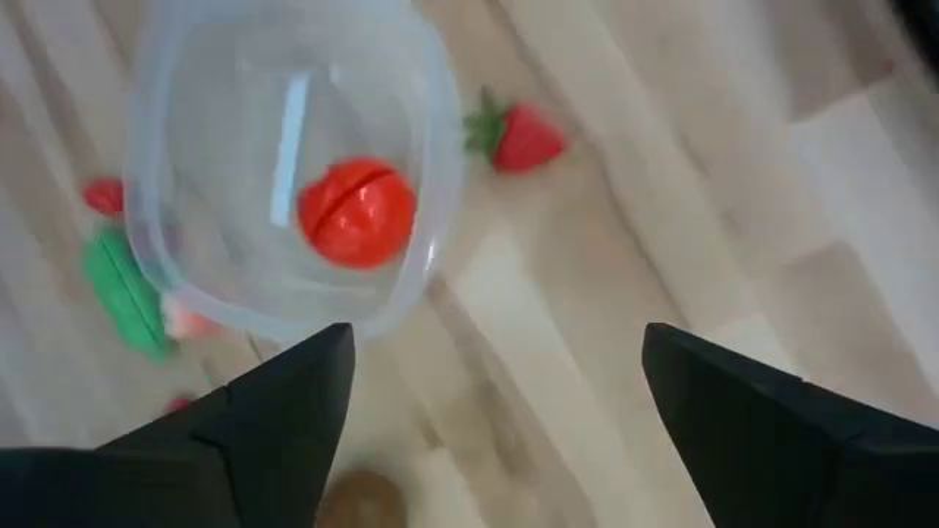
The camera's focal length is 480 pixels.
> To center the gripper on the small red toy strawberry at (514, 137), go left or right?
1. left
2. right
2
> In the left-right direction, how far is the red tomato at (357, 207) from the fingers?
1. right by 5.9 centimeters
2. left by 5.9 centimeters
2
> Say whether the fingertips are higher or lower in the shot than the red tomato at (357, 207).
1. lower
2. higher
1
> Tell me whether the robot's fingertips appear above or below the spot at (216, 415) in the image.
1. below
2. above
2
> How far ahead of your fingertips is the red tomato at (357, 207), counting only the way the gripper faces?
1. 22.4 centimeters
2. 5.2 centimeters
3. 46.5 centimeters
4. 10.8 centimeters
4
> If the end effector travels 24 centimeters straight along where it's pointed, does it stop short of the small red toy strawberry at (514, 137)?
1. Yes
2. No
2
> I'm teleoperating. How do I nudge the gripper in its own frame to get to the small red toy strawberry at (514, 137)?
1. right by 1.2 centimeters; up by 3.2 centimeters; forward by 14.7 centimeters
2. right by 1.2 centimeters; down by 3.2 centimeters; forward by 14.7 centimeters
1
